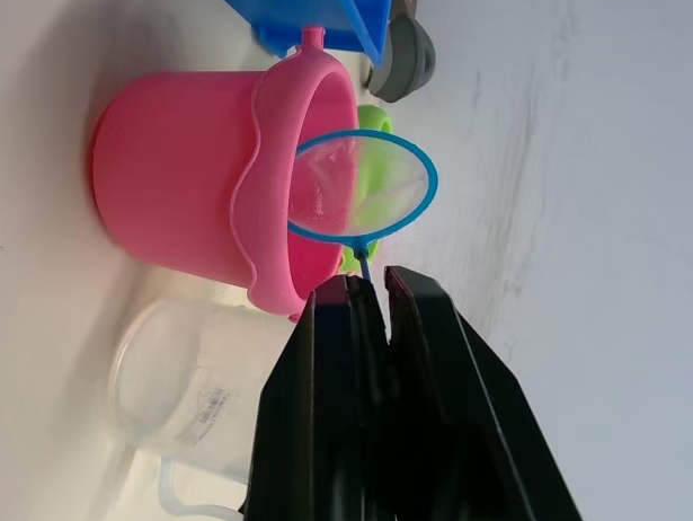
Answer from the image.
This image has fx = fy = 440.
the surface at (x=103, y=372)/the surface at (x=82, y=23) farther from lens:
surface at (x=103, y=372)
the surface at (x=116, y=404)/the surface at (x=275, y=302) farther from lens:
surface at (x=116, y=404)
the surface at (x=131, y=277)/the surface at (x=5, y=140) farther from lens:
surface at (x=131, y=277)
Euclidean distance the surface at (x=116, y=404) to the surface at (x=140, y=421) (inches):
0.6
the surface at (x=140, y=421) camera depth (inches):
8.9
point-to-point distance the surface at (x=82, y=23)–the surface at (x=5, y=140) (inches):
2.2
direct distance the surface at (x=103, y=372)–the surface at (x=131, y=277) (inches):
1.9
